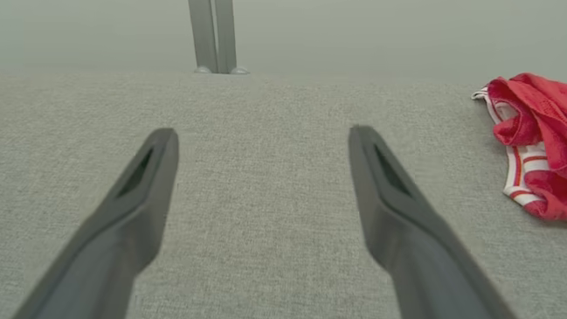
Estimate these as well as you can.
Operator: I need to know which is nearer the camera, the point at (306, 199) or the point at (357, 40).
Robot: point at (306, 199)
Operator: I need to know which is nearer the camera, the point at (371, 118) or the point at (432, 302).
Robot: point at (432, 302)
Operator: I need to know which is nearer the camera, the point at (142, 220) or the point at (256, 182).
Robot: point at (142, 220)
